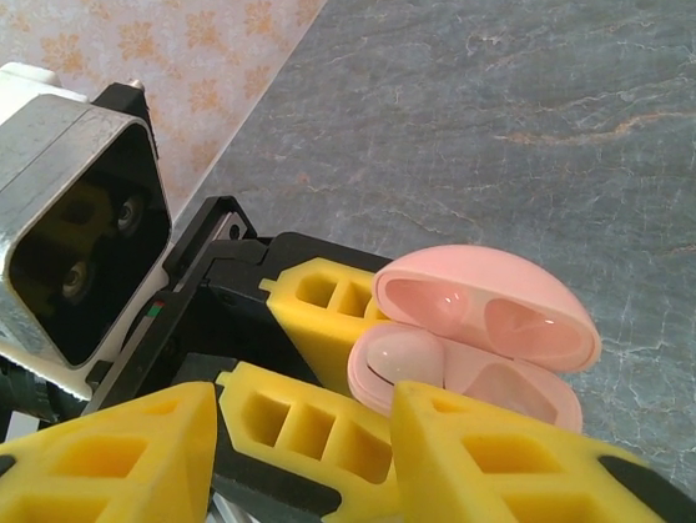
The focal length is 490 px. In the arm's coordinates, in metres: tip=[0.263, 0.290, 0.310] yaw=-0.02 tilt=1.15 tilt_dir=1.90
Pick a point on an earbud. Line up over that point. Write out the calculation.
Earbud: pixel (406, 355)
Where the gripper would land: (356, 419)
Offset right in the picture ≈ 0.013 m
Offset up in the picture ≈ 0.012 m
Picture right, in the arm's axes = (cos(yaw), sin(yaw)) = (cos(-0.02), sin(-0.02)) = (1.000, -0.020)
Picture up, in the arm's axes = (-sin(yaw), cos(yaw)) = (0.020, 1.000)
Move = offset right * picture right + offset up * picture up = 0.013 * (1.000, -0.020) + 0.012 * (0.020, 1.000) = (0.013, 0.012) m
Target = tip + move = (0.263, 0.290) + (0.013, 0.012) = (0.276, 0.302) m
Length of the move = sqrt(0.013^2 + 0.012^2) = 0.018 m
Lined up before the move (within 0.02 m)? 0.018 < 0.02, so yes
